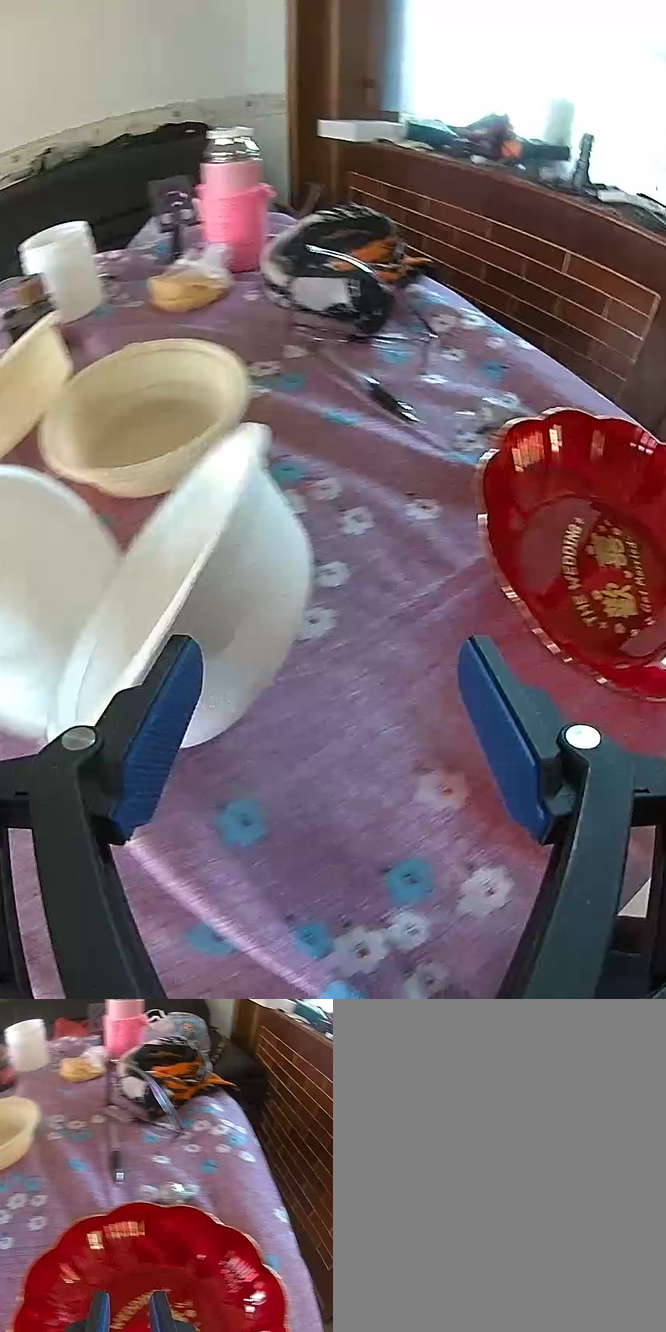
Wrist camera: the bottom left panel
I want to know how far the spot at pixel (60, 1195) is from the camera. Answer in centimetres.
29.8 centimetres
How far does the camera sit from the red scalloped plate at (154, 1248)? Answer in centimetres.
23.9 centimetres
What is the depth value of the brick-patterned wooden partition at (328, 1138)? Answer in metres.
0.837 metres
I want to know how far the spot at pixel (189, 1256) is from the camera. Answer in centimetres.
23.8 centimetres
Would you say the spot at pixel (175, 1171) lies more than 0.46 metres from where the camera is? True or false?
false
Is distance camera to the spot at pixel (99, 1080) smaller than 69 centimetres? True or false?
true
